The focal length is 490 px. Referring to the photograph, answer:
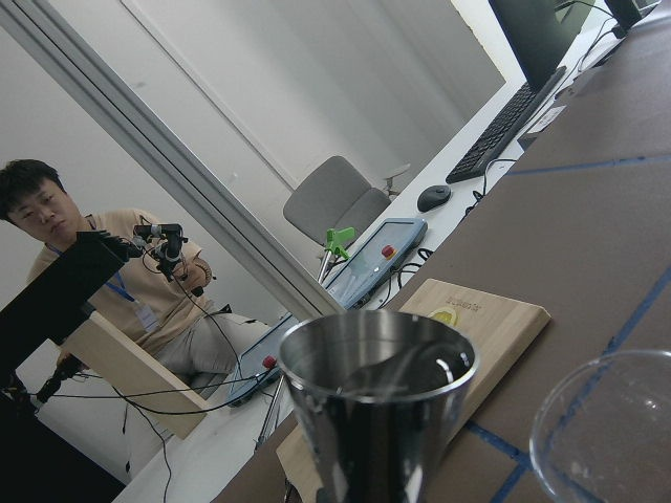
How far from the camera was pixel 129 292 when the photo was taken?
167.8 cm

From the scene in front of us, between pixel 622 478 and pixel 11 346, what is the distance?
1.322 meters

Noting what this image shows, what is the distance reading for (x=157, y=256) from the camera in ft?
4.391

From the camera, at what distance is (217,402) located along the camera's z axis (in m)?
1.321

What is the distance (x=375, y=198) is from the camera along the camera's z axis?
2361 mm

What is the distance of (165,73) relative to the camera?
247.8 cm

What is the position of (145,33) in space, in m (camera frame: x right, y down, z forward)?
(-0.956, -1.110, 2.438)

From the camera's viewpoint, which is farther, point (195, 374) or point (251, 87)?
point (251, 87)

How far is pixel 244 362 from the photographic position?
51.47 inches

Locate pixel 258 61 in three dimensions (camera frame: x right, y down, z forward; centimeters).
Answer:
(-42.0, -104.5, 263.7)

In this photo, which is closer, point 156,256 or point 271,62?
point 156,256

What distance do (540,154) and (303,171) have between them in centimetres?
202.3

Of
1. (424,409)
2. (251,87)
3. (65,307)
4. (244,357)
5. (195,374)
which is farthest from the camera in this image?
(251,87)

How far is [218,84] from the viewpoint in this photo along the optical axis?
2570mm

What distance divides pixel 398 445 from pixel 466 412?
31.2 cm

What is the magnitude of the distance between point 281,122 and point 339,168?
0.551m

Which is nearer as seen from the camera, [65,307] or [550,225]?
[550,225]

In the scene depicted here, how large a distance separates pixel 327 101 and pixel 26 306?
202.5cm

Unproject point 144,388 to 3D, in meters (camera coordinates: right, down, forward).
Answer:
(-0.495, 0.346, 1.258)

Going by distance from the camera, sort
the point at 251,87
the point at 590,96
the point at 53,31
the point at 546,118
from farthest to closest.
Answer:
the point at 251,87
the point at 546,118
the point at 590,96
the point at 53,31

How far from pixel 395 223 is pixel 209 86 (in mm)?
1708

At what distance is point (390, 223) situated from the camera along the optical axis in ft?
4.297

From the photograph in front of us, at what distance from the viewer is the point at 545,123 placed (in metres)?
0.984
